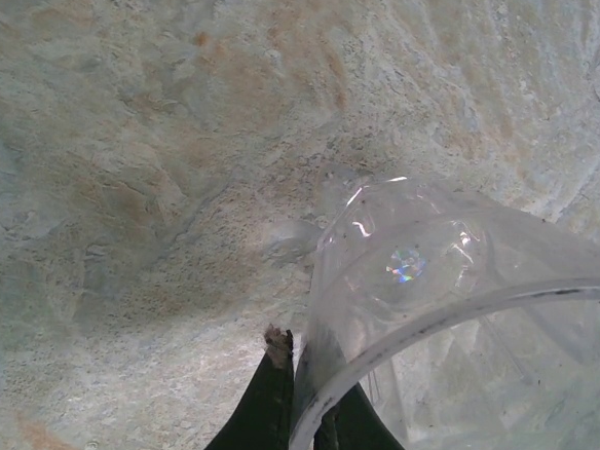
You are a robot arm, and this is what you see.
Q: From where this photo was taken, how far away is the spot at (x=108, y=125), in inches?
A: 5.1 in.
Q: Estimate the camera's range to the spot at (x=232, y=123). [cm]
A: 14.1 cm.
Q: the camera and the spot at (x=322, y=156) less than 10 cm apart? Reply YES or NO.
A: NO.
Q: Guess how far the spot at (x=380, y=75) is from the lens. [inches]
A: 6.2 in.
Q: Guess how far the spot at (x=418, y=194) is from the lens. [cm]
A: 16.7 cm.
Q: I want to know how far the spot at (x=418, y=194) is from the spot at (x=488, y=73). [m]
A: 0.063 m.
